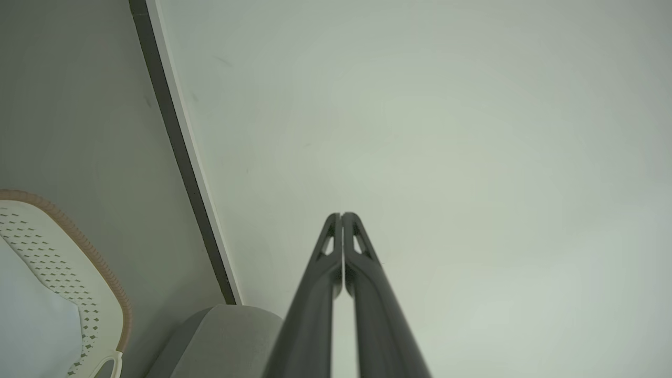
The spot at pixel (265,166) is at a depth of 71.3 cm.
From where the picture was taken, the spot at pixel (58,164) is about 41.4 cm away.
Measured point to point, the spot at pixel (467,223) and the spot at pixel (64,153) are 94.6 cm apart.
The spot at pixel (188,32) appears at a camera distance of 56.8 cm.
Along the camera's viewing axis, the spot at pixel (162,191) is 66.3 cm out.
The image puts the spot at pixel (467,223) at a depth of 76.2 cm.
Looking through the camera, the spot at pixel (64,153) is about 42.6 cm away.
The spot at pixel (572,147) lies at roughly 63.4 cm from the camera.
